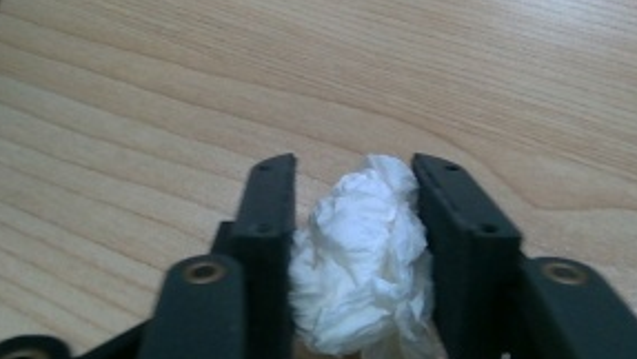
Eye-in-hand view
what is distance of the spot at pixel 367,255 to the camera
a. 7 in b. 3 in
b
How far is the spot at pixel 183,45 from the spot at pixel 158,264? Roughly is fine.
3 in.
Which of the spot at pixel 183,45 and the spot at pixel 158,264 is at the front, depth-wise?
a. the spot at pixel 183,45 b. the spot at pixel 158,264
b
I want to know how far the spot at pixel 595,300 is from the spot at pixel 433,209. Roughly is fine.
1 in.
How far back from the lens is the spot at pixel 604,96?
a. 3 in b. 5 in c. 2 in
b
